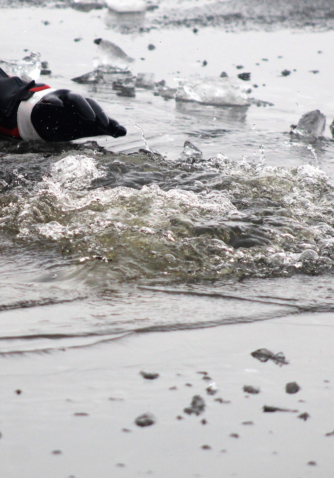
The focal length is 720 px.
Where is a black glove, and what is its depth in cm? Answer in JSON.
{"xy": [71, 118], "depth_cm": 152.8}
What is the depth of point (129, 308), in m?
1.083
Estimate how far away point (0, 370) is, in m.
0.988
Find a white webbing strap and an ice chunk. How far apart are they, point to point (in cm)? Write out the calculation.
White webbing strap: pixel (26, 116), depth ≈ 151.0 cm
Ice chunk: pixel (212, 91), depth ≈ 205.8 cm
Difference in the image plane ≈ 45.8 cm
Depth difference = 205.8 − 151.0 = 54.8 cm
Distance = √(difference in the image plane² + depth difference²) = √(45.8² + 54.8²) = 71.4 cm
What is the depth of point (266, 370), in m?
0.996
